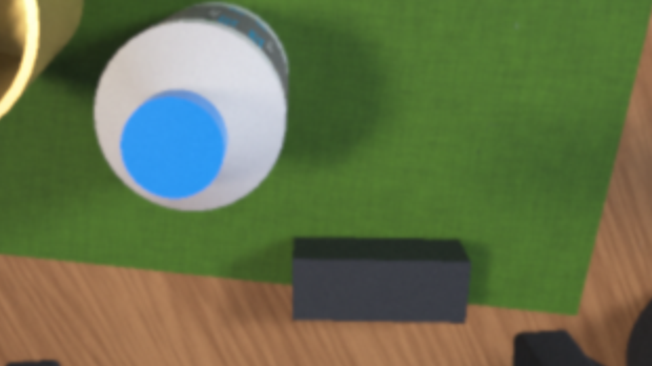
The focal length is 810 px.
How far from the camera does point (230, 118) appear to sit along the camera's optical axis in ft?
0.815

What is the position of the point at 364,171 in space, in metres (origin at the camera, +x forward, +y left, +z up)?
(0.370, -0.017, 0.005)

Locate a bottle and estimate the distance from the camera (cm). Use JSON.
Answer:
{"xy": [194, 108], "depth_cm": 22.9}

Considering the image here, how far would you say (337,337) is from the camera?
1.294 ft

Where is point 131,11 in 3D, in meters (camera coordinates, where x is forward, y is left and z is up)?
(0.347, 0.083, 0.073)

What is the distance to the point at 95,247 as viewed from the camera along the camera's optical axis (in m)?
0.376

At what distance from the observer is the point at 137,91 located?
0.814 ft

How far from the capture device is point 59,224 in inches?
14.67

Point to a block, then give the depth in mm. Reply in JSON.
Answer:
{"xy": [379, 280], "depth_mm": 354}

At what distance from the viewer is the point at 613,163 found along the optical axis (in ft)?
1.224

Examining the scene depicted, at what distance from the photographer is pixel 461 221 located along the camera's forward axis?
379mm

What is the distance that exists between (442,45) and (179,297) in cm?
16.8

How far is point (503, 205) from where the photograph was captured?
14.84 inches
